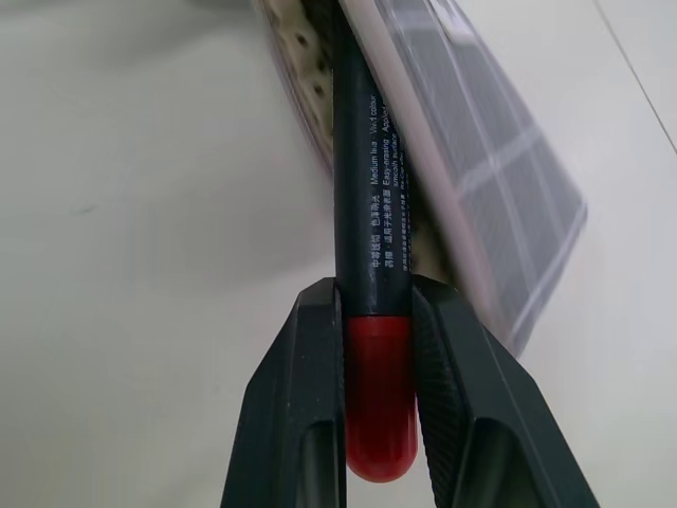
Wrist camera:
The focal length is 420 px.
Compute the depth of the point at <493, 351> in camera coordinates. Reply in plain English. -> Close to 2.7 inches.
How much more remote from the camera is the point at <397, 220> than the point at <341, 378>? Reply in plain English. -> Around 1.0 inches deeper.
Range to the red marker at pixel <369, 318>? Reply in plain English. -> Roughly 3.4 inches.
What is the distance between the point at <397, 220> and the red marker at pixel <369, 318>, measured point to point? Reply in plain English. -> Around 0.9 inches, point to point.
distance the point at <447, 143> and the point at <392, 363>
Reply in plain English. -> Roughly 2.2 inches in a straight line.
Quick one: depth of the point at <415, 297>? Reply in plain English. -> Maybe 3.4 inches.
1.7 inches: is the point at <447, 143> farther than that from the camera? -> yep
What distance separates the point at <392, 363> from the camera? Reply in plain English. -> Looks like 3.3 inches.
